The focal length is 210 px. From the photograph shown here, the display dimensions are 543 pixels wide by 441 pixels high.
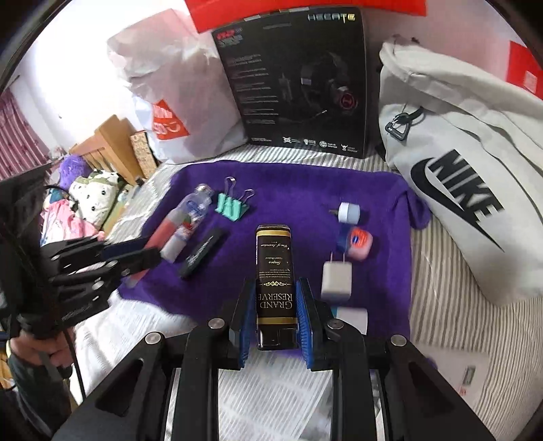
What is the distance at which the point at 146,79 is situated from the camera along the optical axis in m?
0.193

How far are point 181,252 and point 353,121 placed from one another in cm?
29.8

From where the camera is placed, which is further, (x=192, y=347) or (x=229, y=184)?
(x=229, y=184)

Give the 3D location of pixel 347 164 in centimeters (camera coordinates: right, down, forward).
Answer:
(11.0, -10.1, 29.6)

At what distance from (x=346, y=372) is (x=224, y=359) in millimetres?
44

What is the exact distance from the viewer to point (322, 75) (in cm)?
20.9

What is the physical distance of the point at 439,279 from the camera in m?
0.174

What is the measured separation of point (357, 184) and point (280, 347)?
201 mm

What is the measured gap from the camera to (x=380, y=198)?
0.222 metres

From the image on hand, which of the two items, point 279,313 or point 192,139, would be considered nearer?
point 279,313

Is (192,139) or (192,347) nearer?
(192,347)

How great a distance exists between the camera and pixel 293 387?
153 millimetres

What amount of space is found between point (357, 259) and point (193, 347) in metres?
0.182

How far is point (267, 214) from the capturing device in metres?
0.264

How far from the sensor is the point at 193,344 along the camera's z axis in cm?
6.5

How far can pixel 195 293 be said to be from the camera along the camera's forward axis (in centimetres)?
22.3

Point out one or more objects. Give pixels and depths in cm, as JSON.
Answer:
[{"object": "white plug", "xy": [335, 279], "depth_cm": 17.6}, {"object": "thin black box", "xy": [201, 255], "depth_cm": 23.9}, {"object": "orange pod", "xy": [359, 243], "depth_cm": 19.5}]

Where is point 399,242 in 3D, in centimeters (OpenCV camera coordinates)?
(12.1, 1.1, 17.9)
